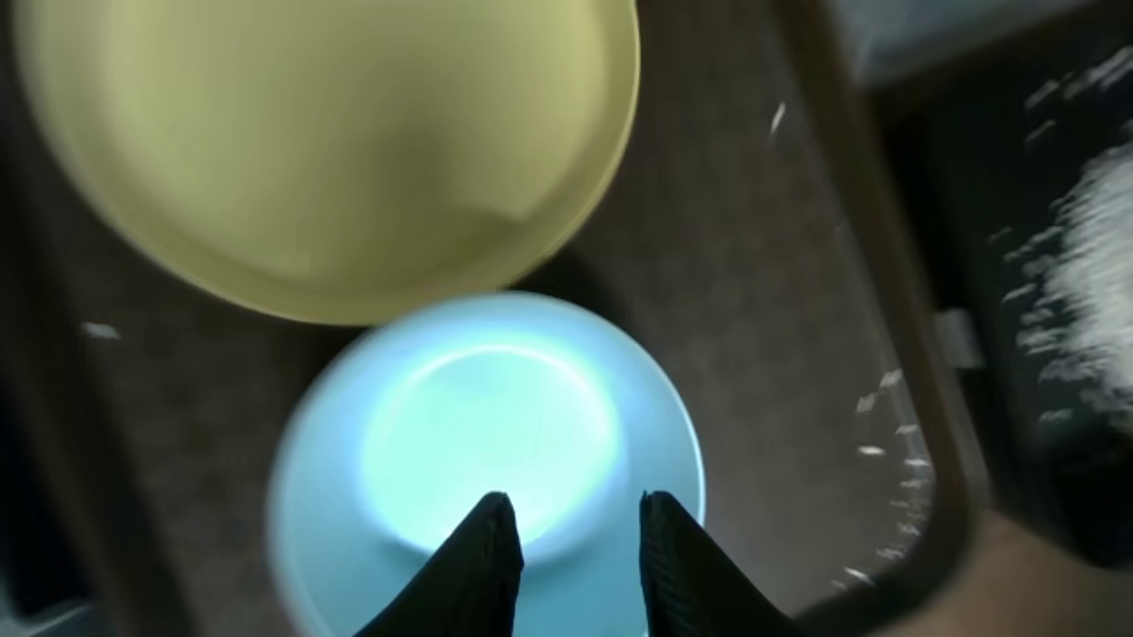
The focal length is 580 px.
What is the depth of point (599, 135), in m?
0.200
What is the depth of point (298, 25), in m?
0.198
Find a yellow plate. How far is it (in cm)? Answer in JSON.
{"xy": [347, 153], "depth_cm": 20.1}
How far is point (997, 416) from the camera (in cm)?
20.6
